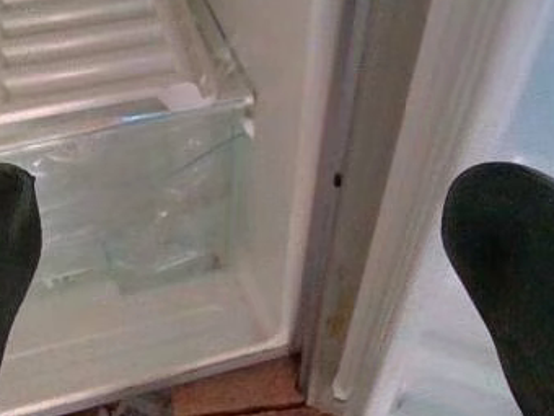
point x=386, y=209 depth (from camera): 14 inches
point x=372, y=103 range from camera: 14 inches
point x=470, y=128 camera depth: 9 inches
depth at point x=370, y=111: 14 inches
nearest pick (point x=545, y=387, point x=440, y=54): Point x=545, y=387
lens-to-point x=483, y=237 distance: 4 inches
